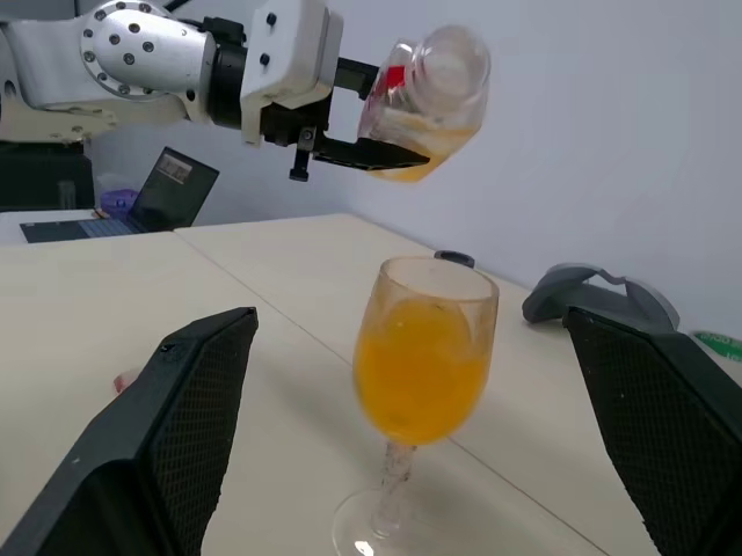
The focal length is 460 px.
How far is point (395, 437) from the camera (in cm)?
21.5
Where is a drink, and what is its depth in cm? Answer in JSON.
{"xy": [435, 151], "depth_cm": 27.3}
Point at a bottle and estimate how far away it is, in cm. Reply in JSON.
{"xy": [435, 99], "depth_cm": 22.4}
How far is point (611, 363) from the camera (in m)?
0.085
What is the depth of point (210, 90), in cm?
25.5
